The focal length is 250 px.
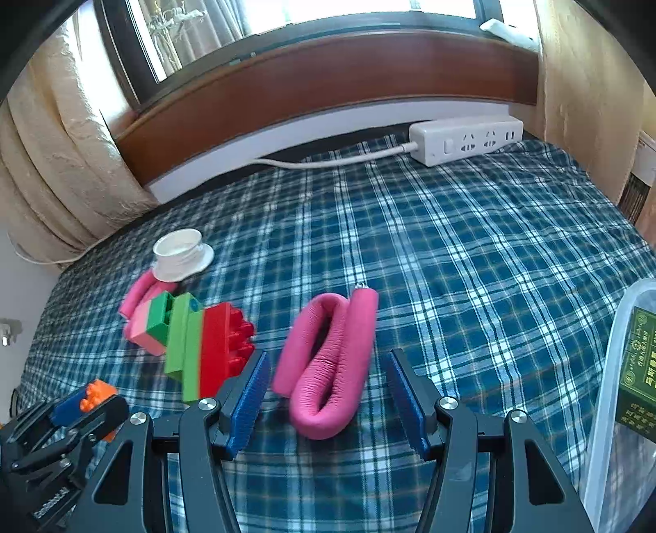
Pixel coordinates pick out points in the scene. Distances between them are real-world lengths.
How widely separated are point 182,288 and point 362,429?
7.63 inches

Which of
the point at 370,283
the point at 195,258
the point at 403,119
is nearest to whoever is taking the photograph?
the point at 370,283

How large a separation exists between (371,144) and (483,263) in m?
0.22

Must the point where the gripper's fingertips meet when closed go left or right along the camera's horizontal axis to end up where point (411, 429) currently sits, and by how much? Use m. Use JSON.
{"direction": "right", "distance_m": 0.027}

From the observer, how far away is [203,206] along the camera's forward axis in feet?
0.99

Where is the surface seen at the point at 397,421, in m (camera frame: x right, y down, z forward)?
(0.033, 0.065, 0.108)

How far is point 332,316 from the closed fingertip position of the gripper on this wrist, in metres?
0.02

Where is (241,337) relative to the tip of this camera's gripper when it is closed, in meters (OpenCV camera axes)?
(-0.050, -0.010, 0.003)

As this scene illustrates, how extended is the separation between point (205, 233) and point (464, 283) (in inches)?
10.07

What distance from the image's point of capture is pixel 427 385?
3.30 inches

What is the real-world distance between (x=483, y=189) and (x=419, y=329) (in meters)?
0.16

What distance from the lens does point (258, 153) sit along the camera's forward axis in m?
0.34

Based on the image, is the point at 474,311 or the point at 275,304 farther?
the point at 275,304

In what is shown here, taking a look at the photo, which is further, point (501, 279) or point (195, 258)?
point (195, 258)

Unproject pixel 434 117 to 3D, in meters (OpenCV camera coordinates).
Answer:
(0.163, -0.266, 0.301)

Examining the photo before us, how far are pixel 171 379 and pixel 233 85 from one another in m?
0.36

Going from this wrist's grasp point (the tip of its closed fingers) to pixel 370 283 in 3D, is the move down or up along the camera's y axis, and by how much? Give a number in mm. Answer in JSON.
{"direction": "up", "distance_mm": 40}

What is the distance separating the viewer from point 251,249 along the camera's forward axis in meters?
0.21

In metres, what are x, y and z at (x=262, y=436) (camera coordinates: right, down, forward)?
(-0.036, 0.080, 0.117)

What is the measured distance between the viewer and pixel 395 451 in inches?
3.90

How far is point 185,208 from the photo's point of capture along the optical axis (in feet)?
1.04

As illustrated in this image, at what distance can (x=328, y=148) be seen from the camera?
30.7cm

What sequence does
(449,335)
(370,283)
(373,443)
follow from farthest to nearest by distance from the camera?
(370,283), (449,335), (373,443)

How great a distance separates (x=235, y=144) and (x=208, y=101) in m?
0.09

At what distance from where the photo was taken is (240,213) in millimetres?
258

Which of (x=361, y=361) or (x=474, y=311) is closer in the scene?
(x=361, y=361)

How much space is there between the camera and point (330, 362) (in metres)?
0.11
